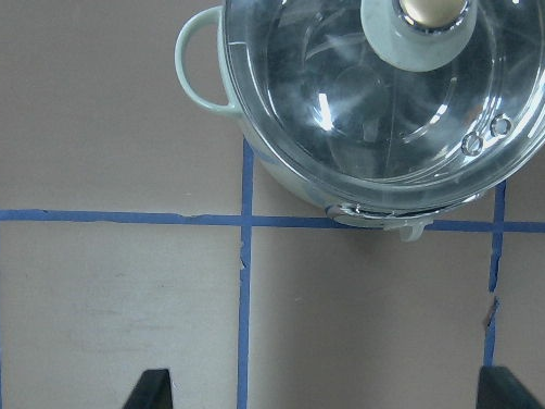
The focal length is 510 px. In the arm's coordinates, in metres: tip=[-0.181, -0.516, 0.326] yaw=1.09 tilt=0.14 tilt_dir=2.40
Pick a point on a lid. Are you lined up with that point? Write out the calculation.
Lid: pixel (388, 136)
Going straight down, the gripper lands at: (295, 275)
Error right in the picture: about 0.072 m
Error up in the picture: about 0.117 m
Picture right, in the arm's axes = (cos(yaw), sin(yaw)) = (cos(1.09), sin(1.09)) = (0.462, 0.887)
Picture up, in the arm's axes = (-sin(yaw), cos(yaw)) = (-0.887, 0.462)
Move = error right * picture right + error up * picture up = 0.072 * (0.462, 0.887) + 0.117 * (-0.887, 0.462) = (-0.071, 0.118) m
New position = tip + move = (-0.181, -0.516) + (-0.071, 0.118) = (-0.252, -0.398) m
Distance to move = sqrt((-0.071)^2 + 0.118^2) = 0.138 m
Lined up (within 0.02 m)? 0.138 >= 0.02, so no
